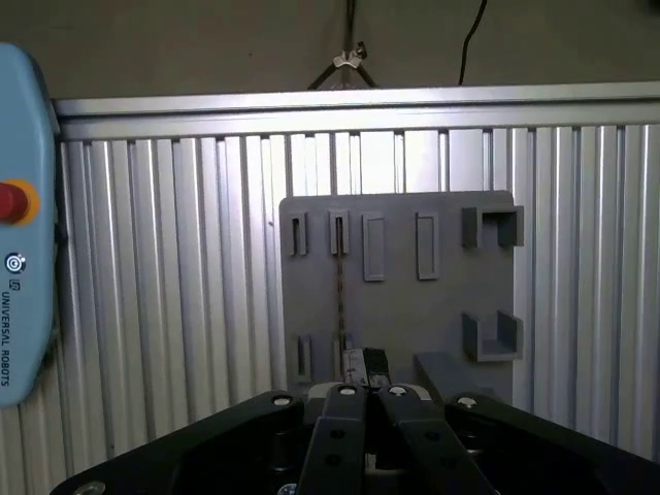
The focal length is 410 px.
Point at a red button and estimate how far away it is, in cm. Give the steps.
Pixel: (12, 196)
Edge pixels: (13, 186), (13, 222)
Apparent size = 222 - 186 = 36 px
Real size: about 2.9 cm
Depth = focal length * real size / apparent size = 410 * 2.9 / 36 = 33.0 cm
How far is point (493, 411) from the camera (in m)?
0.103
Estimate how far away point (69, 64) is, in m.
1.108
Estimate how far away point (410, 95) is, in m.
0.357
